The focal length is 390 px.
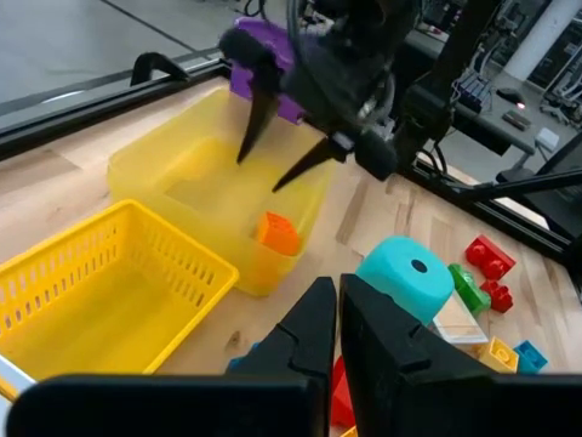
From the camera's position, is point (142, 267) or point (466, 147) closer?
point (142, 267)

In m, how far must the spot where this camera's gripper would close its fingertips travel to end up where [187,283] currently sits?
0.244

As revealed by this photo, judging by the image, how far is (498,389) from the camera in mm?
34

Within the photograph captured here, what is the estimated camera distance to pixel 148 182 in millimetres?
423

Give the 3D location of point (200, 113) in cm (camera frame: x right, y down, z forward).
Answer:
(-11.2, -13.0, 49.1)

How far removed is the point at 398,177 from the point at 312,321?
0.663 metres

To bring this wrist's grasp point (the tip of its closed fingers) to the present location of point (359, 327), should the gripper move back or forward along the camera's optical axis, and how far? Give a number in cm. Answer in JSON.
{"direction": "back", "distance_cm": 2.8}

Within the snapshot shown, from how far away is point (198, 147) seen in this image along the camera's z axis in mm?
520

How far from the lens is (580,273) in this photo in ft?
2.206

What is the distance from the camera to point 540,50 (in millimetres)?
4019

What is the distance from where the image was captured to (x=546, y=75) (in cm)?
420.6

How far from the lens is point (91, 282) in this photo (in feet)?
1.040

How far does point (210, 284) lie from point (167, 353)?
0.090 meters

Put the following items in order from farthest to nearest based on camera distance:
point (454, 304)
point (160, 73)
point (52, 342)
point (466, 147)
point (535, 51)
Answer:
point (535, 51), point (466, 147), point (160, 73), point (454, 304), point (52, 342)

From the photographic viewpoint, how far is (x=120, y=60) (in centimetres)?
272.4

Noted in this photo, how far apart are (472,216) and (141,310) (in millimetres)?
601

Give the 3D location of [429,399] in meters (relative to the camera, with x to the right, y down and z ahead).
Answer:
(0.018, 0.023, 0.049)

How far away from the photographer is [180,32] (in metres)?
3.530

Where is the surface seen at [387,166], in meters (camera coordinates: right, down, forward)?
(0.085, -0.045, 0.343)

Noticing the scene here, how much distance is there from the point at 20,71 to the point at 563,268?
2604 millimetres

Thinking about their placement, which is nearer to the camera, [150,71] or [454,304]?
[454,304]

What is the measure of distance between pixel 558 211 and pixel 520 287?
1.360 m

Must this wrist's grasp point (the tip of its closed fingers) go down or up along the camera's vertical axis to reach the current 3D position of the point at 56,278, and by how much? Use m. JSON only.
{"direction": "down", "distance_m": 0.023}

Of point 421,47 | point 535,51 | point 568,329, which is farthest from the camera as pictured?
point 535,51

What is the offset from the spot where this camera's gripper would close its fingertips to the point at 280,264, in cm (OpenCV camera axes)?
(-2.1, 1.9, 22.7)

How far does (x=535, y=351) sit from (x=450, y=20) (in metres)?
1.192
